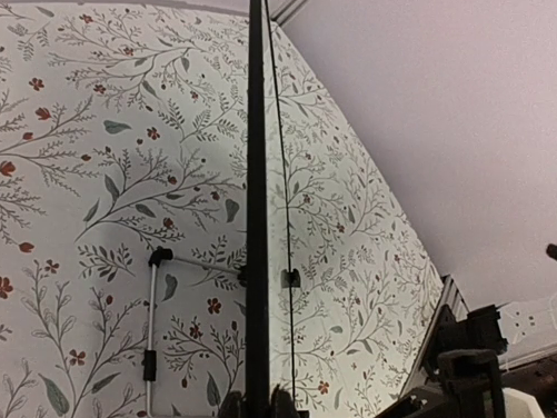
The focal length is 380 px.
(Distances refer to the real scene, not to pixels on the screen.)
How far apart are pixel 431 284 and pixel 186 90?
594mm

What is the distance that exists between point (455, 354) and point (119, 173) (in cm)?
32.6

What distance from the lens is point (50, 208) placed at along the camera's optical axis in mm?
283

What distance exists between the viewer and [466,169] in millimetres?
724

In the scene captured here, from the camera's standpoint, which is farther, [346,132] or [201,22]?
[346,132]

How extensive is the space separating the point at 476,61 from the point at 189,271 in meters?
0.67

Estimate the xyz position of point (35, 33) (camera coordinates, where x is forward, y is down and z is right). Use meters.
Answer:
(0.339, -0.203, -0.275)

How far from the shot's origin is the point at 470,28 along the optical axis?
633 millimetres

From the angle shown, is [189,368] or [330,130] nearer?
[189,368]

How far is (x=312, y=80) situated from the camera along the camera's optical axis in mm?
769

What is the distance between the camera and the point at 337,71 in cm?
82.2

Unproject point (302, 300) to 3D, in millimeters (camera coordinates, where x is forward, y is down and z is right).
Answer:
(448, 110, 30)

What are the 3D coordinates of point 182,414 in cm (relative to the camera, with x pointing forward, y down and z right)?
(28.3, 17.5, -7.9)

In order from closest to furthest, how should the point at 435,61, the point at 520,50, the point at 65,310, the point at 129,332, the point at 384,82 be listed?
the point at 65,310, the point at 129,332, the point at 520,50, the point at 435,61, the point at 384,82

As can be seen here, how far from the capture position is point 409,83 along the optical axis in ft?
2.43

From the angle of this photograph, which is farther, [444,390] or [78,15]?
[78,15]

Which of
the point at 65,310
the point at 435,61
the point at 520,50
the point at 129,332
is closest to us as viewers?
the point at 65,310

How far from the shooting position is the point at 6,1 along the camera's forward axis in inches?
12.90

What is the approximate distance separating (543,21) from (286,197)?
60.6cm

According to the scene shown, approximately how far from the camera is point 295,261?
1.537ft

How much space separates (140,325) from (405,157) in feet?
2.19

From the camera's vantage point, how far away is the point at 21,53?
1.041ft

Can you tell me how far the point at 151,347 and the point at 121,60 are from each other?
33.8 centimetres
